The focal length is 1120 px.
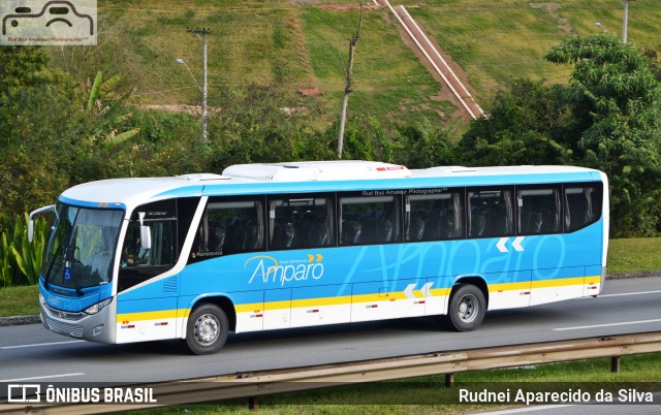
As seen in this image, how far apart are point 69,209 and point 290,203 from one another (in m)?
3.41

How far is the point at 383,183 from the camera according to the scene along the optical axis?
18594 mm

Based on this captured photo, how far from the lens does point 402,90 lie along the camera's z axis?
2795 inches

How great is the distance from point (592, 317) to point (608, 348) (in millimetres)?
6482

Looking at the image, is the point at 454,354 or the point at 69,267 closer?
the point at 454,354

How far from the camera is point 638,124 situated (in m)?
33.6

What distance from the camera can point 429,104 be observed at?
69.4 m

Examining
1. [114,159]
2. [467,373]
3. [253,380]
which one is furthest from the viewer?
[114,159]

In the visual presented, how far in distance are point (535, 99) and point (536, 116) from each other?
0.71m

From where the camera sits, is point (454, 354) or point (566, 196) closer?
point (454, 354)

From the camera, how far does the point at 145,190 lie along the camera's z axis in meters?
16.5

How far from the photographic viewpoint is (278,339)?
60.7 ft

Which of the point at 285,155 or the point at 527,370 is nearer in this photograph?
the point at 527,370

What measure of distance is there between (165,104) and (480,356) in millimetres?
53480

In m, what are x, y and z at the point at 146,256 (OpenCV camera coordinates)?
(-2.69, 0.72, 16.31)

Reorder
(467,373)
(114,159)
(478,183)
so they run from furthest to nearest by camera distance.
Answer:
1. (114,159)
2. (478,183)
3. (467,373)

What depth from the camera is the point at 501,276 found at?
776 inches

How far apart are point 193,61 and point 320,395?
198ft

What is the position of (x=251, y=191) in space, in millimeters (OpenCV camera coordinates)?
(-1221, -247, 17297)

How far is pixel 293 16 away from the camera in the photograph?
79750 mm

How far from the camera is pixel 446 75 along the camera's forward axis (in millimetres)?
74000

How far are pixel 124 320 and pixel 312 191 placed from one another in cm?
375

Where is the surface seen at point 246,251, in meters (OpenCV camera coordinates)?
(-1.29, 0.67, 17.20)
